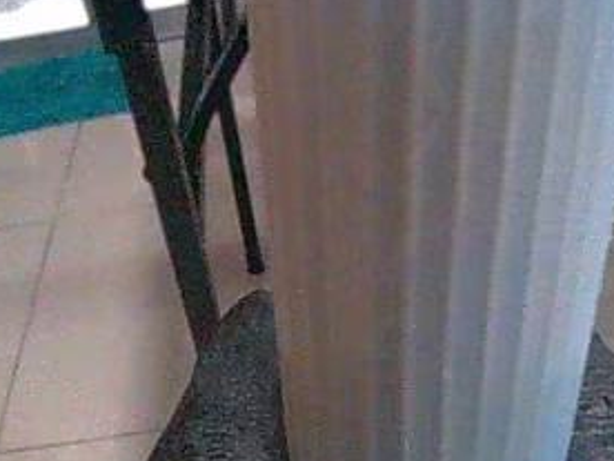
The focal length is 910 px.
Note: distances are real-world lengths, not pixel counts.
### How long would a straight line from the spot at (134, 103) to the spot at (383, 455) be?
58.1 centimeters

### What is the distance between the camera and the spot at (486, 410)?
5.7 centimeters

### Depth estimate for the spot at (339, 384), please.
5.8 centimeters

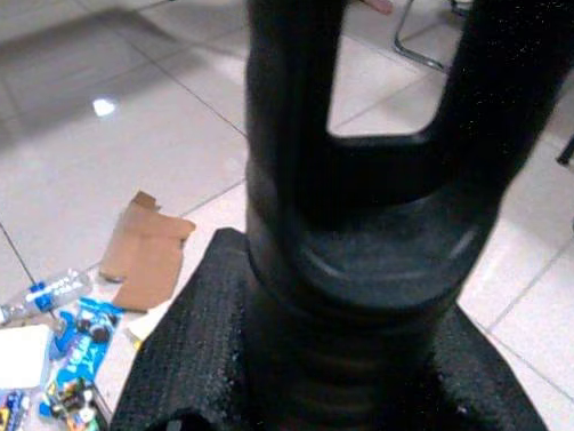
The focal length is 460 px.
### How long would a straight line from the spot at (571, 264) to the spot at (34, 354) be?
94.9 centimeters

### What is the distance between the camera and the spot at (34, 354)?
70.6 centimeters

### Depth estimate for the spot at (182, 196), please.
95.7 centimeters

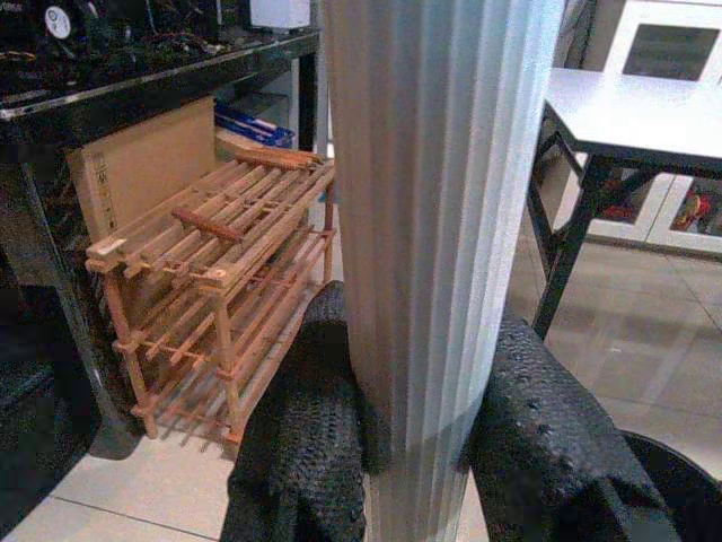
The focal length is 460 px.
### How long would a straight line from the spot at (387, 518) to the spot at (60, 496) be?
103.1 centimeters

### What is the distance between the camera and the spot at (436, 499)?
8.0 centimeters

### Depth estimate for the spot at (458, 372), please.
6.1 centimeters

